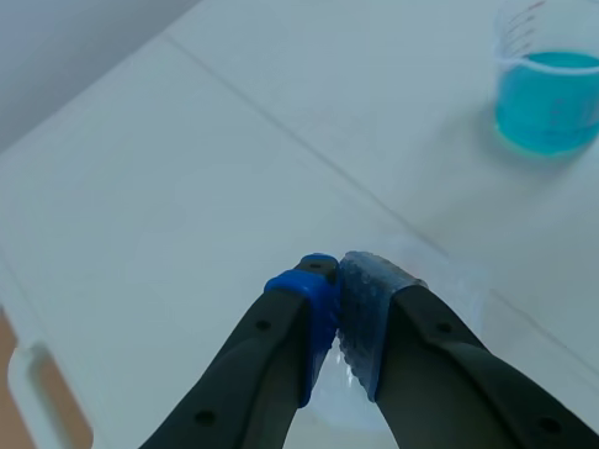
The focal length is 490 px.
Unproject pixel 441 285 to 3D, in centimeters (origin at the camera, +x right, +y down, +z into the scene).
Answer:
(9.2, 4.0, 31.4)

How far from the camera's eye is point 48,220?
42.9 cm

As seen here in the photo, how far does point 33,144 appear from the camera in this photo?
19.12 inches

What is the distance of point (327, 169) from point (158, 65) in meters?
0.234

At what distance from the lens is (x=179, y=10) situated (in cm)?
67.3

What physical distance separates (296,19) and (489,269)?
1.035 feet

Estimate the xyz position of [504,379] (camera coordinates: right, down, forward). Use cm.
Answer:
(3.2, 2.4, 7.5)

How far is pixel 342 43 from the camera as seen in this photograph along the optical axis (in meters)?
0.455

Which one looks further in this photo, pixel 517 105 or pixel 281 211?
pixel 281 211

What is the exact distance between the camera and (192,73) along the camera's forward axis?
48.4cm

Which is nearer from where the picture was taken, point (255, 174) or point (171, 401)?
point (171, 401)

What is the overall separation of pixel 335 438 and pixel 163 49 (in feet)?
1.375

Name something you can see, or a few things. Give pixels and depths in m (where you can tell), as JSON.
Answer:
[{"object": "counter", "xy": [206, 175], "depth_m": 0.412}, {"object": "blue-solution beaker", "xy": [562, 70]}, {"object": "empty beaker", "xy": [433, 276]}]

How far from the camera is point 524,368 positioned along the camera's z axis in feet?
0.904

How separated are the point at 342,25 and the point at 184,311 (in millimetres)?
303

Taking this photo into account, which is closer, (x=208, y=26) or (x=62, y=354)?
(x=62, y=354)

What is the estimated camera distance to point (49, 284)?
39.1 centimetres

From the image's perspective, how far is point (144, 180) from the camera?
42.7cm
